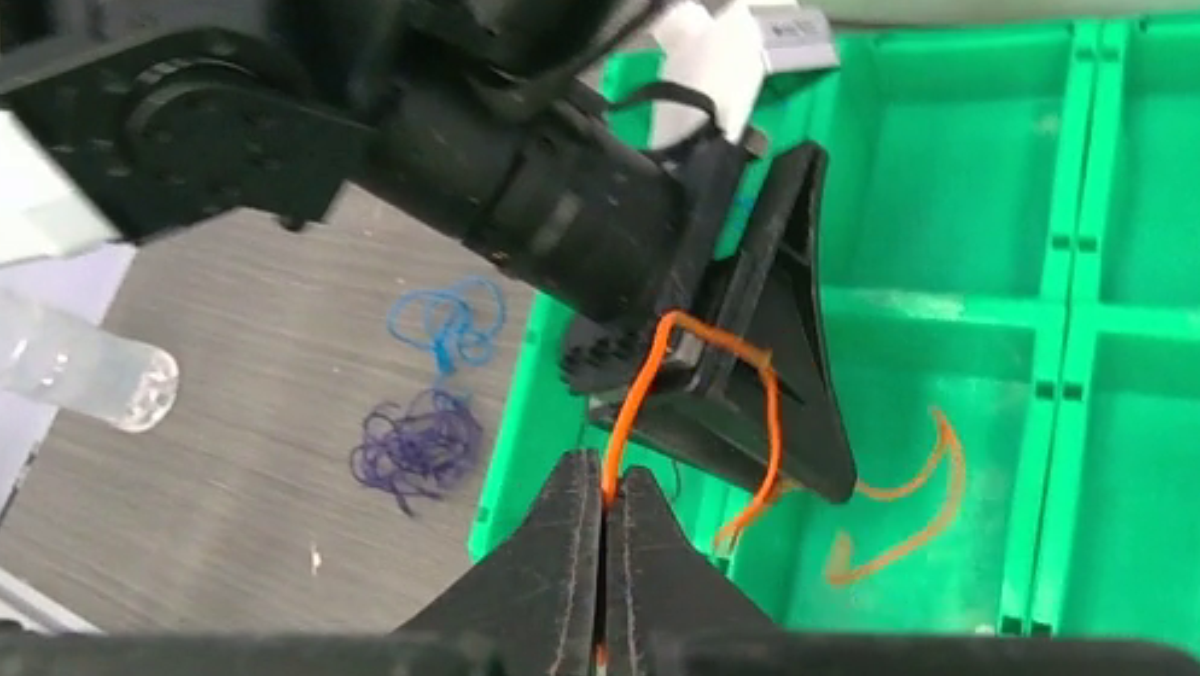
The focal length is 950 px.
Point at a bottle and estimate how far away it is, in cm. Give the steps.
Location: (20, 346)
Endpoints: (12, 391), (43, 305)
Size in pixels = √((43 − 12)² + (391 − 305)²) = 91 px
Actual size ≈ 5.9 cm
Depth = focal length × actual size / size in pixels = 950 × 5.9 / 91 = 61.6 cm
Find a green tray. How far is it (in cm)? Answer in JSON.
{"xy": [1104, 232], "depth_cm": 37.1}
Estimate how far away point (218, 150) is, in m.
0.227
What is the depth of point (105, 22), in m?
0.210
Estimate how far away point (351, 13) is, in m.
0.245
